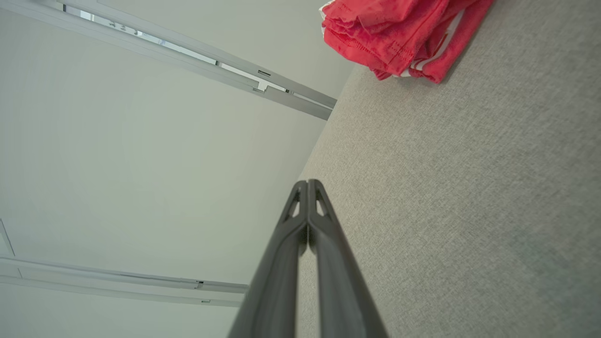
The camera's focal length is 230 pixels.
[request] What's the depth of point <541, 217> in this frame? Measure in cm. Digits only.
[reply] 12.0
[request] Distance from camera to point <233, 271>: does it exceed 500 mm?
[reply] Yes
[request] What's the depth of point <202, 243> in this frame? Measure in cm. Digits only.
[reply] 99.3
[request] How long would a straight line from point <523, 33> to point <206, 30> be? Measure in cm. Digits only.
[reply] 64.7
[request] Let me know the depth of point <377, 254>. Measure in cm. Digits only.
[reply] 21.6
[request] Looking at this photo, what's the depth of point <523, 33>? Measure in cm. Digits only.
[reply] 14.7
